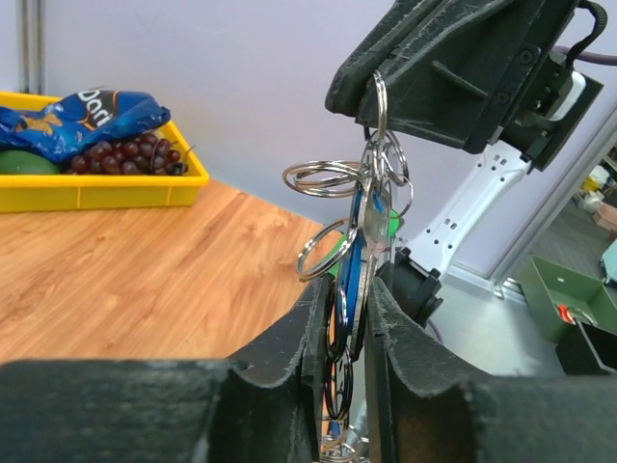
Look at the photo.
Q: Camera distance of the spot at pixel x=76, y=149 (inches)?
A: around 24.9 in
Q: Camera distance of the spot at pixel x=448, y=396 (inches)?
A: around 1.4 in
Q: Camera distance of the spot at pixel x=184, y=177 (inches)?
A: around 28.6 in
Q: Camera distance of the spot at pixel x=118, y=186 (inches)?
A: around 24.7 in
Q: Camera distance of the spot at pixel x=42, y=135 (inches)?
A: around 24.4 in
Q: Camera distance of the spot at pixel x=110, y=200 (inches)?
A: around 25.2 in
